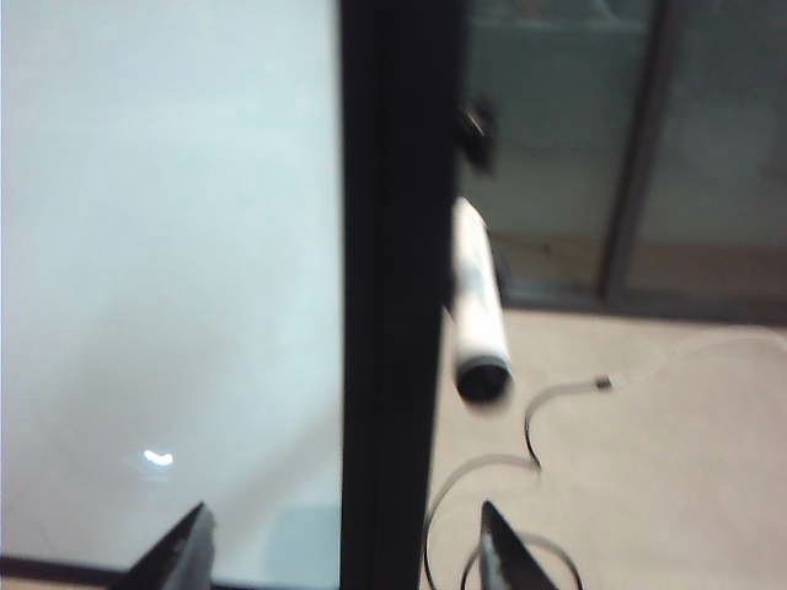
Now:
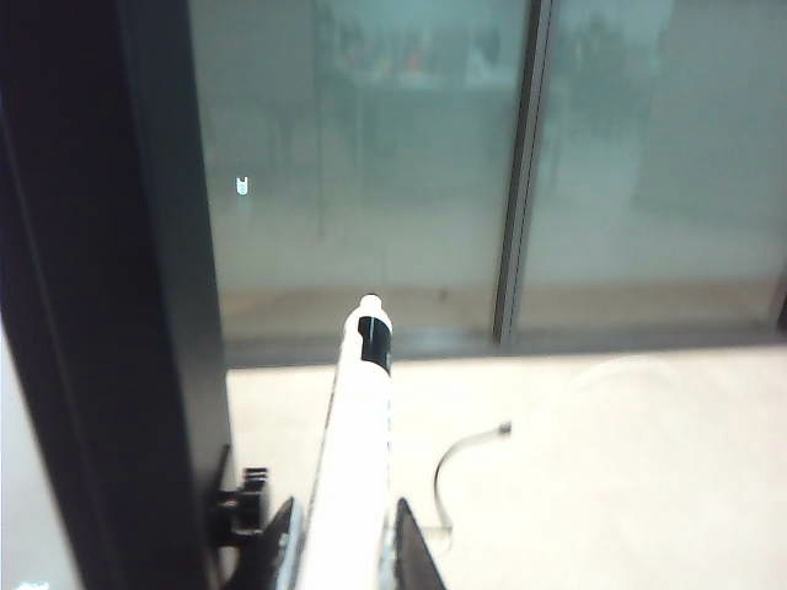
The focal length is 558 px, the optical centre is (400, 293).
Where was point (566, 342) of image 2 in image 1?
[676, 307]
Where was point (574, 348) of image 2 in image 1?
[685, 314]
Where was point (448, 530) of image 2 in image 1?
[538, 468]
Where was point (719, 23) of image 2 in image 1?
out of view
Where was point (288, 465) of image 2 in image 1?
hidden
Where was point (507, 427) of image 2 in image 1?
[604, 381]
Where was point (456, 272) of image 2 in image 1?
[564, 225]
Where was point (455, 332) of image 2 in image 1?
[558, 285]
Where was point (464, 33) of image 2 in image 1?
out of view
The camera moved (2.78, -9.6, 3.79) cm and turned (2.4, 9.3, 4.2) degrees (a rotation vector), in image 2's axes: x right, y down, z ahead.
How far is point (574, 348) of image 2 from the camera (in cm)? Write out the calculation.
In image 1: (685, 314)
Lens distortion: small
Corrected for the turn = (685, 314) rotated by (-2.4, -9.3, -4.2) degrees = (581, 319)
Disparity in y = 319 - 348 = -29 px
Pixels from centre = 319 - 293 = 26 px
Depth = (focal length × move down - pixels from centre × move ahead) / disparity = (558 × (-9.6) - 26 × 3.79) / (-29) = (-5356.8 - 98.54) / (-29) = -5455.34 / (-29) = 188.1 cm
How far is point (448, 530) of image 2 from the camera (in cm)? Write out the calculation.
In image 1: (538, 468)
Lens distortion: small
Corrected for the turn = (538, 468) rotated by (-2.4, -9.3, -4.2) degrees = (459, 481)
Disparity in y = 481 - 530 = -49 px
Pixels from centre = 481 - 293 = 188 px
Depth = (focal length × move down - pixels from centre × move ahead) / disparity = (558 × (-9.6) - 188 × 3.79) / (-49) = (-5356.8 - 712.52) / (-49) = -6069.32 / (-49) = 123.9 cm
